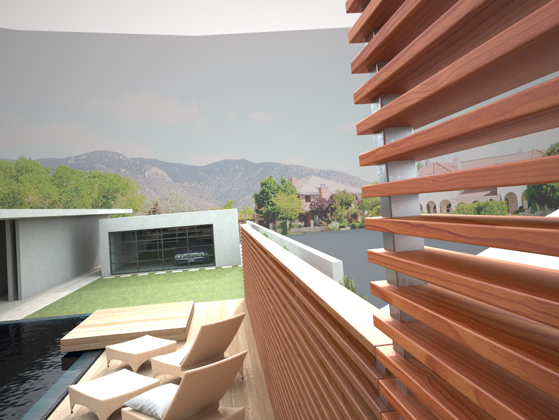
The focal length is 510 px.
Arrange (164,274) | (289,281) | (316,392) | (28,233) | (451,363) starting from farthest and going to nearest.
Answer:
(164,274) > (28,233) > (289,281) > (316,392) > (451,363)

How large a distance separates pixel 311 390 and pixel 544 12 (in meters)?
2.36

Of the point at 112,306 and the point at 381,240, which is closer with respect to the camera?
the point at 112,306

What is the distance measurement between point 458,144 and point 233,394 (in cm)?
567

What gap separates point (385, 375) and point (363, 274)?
21716 millimetres

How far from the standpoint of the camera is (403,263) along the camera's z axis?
113cm

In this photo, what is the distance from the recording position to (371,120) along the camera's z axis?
126cm

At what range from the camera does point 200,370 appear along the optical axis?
443cm

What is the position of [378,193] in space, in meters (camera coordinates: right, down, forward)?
(0.24, -0.04, 1.25)

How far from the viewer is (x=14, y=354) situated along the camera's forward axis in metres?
8.73

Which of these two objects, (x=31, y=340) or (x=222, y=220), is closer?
(x=31, y=340)

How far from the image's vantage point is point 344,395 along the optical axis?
186 cm

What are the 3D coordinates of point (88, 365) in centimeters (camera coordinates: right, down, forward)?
(-281, 227, 773)

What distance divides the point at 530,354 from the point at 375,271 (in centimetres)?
2315

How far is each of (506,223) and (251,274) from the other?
7768 mm

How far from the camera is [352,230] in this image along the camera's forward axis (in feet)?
178

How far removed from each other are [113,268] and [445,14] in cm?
2626

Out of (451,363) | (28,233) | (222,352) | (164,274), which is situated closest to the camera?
(451,363)

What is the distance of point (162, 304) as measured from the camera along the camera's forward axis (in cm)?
1089

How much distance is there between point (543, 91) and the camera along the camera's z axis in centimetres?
59

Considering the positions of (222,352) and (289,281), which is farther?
(222,352)

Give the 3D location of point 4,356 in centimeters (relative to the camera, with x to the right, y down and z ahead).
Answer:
(-453, 240, 862)

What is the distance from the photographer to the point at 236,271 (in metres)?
23.3
